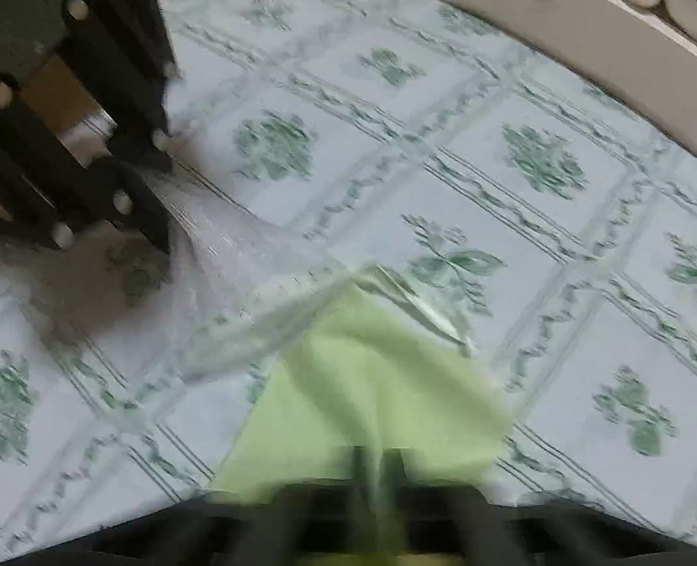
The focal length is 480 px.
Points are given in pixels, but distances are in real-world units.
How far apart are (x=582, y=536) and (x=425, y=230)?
15.3cm

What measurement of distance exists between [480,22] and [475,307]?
0.220m

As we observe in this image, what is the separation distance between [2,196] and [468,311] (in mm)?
165

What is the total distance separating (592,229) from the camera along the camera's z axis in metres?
0.207

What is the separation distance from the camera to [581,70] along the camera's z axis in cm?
26.5

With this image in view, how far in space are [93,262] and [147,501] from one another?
0.107 metres

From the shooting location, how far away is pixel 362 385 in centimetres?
15.0

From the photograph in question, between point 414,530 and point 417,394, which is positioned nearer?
point 414,530

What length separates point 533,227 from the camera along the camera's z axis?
0.207 meters

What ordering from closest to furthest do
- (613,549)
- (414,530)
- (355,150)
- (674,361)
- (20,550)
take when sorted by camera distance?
(613,549) < (414,530) < (20,550) < (674,361) < (355,150)

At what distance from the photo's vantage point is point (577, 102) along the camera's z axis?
9.94 inches

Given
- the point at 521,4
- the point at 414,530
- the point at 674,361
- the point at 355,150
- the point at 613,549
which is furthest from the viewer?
the point at 521,4

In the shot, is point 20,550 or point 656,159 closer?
point 20,550

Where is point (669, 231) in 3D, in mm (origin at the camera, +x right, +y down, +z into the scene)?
(159, -31, 208)

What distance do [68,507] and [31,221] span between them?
0.103 meters

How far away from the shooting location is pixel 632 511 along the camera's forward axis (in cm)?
14.5

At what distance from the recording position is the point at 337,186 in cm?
21.6

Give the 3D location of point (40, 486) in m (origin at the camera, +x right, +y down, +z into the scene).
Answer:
(-0.120, 0.074, 0.150)

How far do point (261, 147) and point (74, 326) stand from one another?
4.63 inches

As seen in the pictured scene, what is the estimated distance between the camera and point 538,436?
161 mm

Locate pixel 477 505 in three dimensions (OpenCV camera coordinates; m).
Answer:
(0.024, 0.042, 0.084)

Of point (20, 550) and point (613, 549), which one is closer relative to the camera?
point (613, 549)

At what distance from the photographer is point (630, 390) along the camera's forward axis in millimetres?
169
